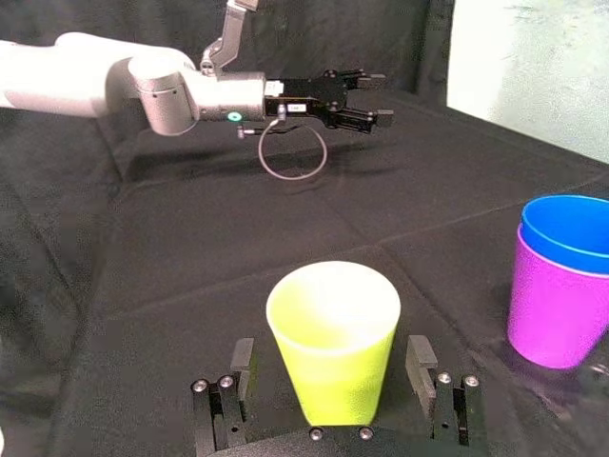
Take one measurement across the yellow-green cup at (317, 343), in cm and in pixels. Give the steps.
True span ≈ 5.0 cm
Endpoints: (277, 343), (391, 343)
Apparent span = 391 - 277 = 114 px
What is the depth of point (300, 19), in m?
0.783
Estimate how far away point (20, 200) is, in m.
0.800
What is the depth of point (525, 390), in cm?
22.0
